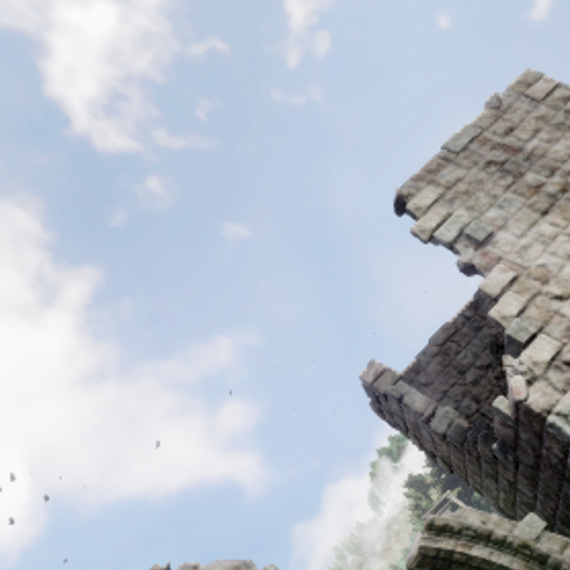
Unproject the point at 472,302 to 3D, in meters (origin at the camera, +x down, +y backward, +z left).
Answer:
(0.43, -16.21, -4.86)

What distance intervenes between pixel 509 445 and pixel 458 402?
4.56 metres

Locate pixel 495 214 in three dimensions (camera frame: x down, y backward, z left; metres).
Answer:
(-1.21, -10.67, -3.59)

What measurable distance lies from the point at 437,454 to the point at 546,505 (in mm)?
3440

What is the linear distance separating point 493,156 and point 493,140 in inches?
16.8

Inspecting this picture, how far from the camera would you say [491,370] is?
15.0 metres

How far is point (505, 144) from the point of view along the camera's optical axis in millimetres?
11508

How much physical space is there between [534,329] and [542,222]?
2127 mm

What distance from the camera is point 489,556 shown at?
7628 millimetres

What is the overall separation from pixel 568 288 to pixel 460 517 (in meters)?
3.82

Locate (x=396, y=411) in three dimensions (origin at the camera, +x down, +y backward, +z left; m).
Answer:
(2.75, -14.23, -2.53)

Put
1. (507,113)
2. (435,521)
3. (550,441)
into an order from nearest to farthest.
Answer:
1. (435,521)
2. (550,441)
3. (507,113)

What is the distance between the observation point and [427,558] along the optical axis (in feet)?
26.4

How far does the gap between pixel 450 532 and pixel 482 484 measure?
568 cm

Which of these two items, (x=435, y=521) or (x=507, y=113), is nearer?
(x=435, y=521)

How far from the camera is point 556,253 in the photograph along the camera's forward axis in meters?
9.88

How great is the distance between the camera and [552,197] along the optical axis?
10523 mm

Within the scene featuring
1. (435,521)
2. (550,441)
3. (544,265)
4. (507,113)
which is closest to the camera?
(435,521)

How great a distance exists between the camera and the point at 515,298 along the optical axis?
31.4 ft

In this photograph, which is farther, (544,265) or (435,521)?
(544,265)

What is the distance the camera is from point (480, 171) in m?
11.3

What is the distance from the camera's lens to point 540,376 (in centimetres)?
882
